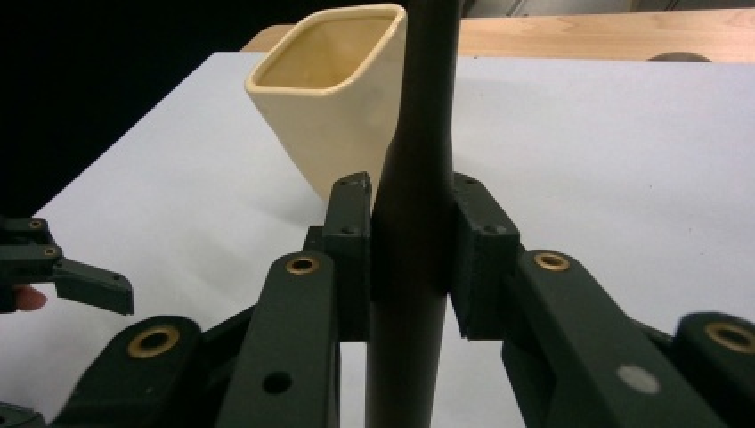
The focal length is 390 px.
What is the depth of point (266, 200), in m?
0.326
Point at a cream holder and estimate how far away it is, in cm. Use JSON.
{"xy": [305, 66], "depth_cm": 26.0}
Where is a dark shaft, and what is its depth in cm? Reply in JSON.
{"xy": [412, 218], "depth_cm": 8.5}
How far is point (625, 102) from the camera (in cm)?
26.9
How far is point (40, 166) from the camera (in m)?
0.835
